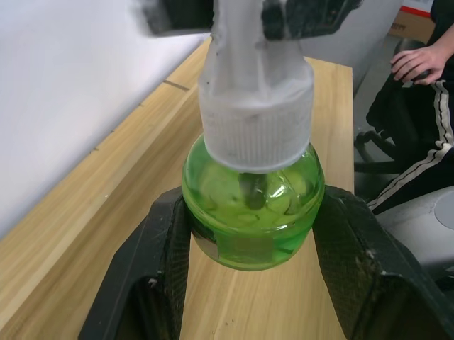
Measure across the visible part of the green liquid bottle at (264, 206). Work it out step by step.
Physical span ≈ 3.6 cm
Endpoints: (185, 200), (317, 211)
Span in pixels = √((317 - 185)² + (211 - 200)²) = 132 px
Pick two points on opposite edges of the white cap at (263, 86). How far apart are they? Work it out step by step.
Physical span ≈ 2.4 cm
Endpoints: (198, 86), (313, 86)
Span in pixels = 313 - 198 = 115 px
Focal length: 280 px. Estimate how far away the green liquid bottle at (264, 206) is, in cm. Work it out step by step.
Distance from the camera = focal length × physical span / span in pixels = 280 × 3.6 / 132 = 7.6 cm
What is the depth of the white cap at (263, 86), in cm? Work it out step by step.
Distance from the camera = focal length × physical span / span in pixels = 280 × 2.4 / 115 = 5.8 cm
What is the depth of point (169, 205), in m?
0.076
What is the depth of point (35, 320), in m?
0.189
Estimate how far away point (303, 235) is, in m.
0.079
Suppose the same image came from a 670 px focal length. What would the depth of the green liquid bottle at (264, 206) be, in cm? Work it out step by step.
Distance from the camera = focal length × physical span / span in pixels = 670 × 3.6 / 132 = 18.3 cm
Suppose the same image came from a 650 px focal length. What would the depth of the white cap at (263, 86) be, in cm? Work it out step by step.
Distance from the camera = focal length × physical span / span in pixels = 650 × 2.4 / 115 = 13.6 cm
